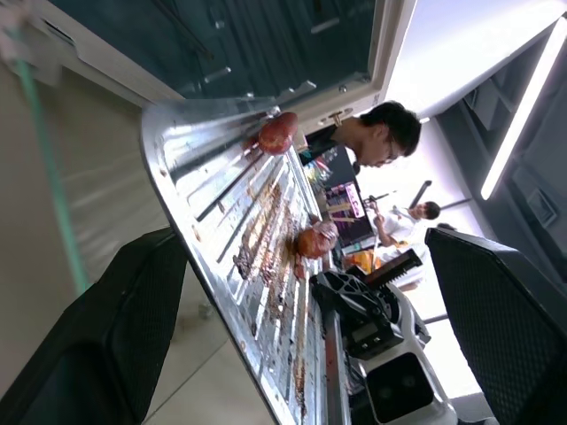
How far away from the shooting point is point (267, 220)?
17.3 centimetres

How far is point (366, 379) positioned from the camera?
0.772ft

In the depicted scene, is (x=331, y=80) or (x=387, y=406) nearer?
(x=387, y=406)

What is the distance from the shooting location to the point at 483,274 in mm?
75

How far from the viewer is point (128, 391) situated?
0.061 meters

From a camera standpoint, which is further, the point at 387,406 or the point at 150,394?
the point at 387,406

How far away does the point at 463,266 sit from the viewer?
8.2 centimetres

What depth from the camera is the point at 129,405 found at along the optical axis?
6.2 cm

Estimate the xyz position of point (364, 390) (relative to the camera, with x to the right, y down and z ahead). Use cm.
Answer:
(5.7, 12.3, 24.0)

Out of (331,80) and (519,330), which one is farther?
(331,80)

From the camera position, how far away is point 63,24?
0.148 metres

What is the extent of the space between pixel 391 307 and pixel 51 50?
10.51 inches

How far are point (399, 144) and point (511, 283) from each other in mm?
962

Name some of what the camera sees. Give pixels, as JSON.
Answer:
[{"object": "person", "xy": [372, 136]}]

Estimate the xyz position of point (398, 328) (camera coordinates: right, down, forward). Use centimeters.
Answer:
(8.4, 8.4, 25.1)

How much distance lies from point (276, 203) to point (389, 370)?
13.7 cm

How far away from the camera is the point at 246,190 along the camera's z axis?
0.153 m
